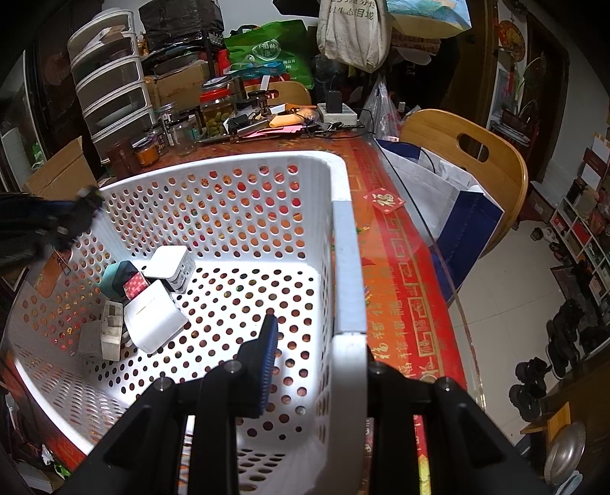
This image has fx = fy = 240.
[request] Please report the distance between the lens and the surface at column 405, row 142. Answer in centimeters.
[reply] 51.0 cm
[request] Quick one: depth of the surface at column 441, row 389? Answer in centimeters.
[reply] 6.4 cm
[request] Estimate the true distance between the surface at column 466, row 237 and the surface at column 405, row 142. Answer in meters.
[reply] 0.287 m
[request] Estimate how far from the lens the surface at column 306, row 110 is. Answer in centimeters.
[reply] 54.2 cm
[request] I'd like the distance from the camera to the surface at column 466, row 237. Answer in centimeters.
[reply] 41.8 cm
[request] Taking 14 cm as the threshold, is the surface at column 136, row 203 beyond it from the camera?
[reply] yes
